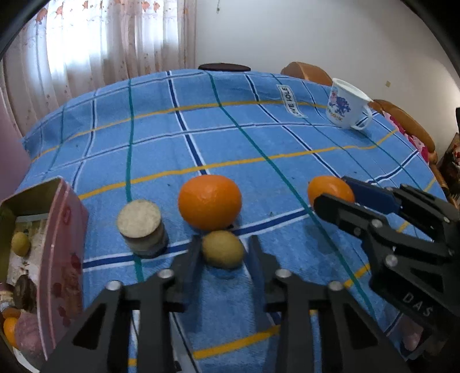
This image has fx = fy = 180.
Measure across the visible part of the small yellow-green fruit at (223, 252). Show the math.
True size ≈ 2.5 cm
Opposite edges: (223, 230), (223, 269)
Size in pixels = 269 - 230 = 39 px
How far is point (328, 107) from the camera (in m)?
0.31
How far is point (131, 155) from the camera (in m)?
0.19
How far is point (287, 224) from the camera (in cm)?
14.3
